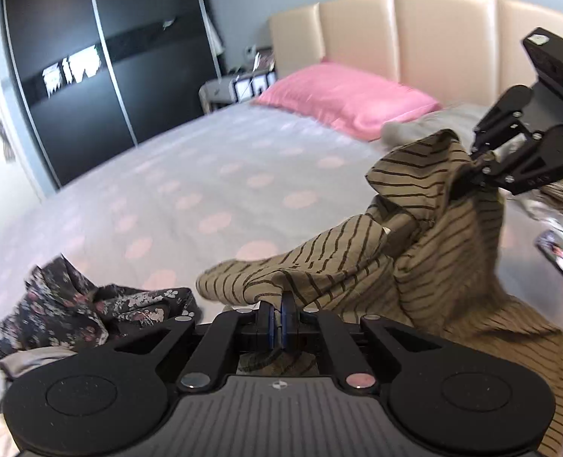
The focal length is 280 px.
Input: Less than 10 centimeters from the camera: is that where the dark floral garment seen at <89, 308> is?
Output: Nope
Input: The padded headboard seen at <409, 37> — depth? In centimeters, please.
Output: About 83.8 centimeters.
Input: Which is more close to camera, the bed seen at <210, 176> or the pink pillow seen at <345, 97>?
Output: It looks like the bed is nearer.
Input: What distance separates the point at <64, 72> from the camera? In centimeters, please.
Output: I'd estimate 131.0 centimeters.
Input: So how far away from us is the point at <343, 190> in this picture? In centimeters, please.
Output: 58.7 centimeters or so.
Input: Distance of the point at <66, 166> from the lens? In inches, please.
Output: Depth: 62.2 inches.
